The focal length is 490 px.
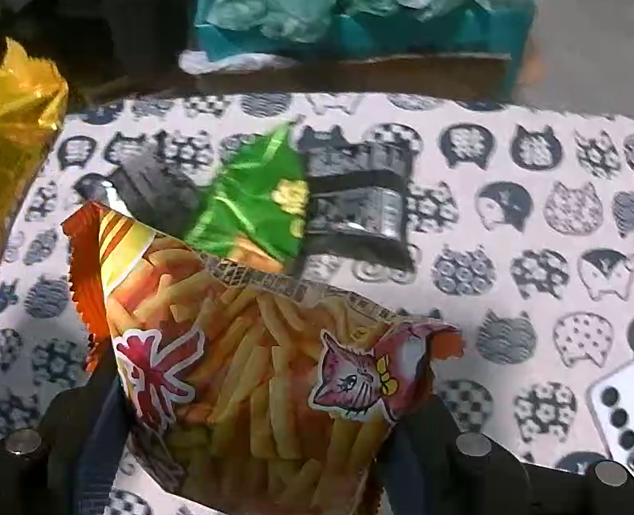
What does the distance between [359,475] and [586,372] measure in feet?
0.77

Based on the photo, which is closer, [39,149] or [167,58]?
[39,149]

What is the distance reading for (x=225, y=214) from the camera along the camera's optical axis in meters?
0.26

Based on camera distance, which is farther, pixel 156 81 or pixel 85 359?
pixel 156 81

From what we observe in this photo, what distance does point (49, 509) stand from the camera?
0.200 feet

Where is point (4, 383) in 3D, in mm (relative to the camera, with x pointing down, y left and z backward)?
(91, 209, -278)

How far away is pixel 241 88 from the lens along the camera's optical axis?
50.0cm

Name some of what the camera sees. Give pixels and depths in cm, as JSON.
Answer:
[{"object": "cat-print cloth", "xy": [588, 222], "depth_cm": 29.7}, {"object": "green bag", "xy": [261, 206], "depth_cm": 26.4}]

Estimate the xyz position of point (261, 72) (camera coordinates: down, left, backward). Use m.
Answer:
(-0.188, 0.053, -0.476)

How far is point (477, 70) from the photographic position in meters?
0.47

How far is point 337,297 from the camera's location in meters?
0.10

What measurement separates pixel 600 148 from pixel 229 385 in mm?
322

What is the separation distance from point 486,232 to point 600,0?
105.3cm

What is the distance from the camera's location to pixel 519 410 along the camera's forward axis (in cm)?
26.3

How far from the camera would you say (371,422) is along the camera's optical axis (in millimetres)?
89

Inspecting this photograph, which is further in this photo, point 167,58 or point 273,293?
point 167,58

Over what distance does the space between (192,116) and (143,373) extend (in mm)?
307

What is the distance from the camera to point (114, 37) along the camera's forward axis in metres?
0.45
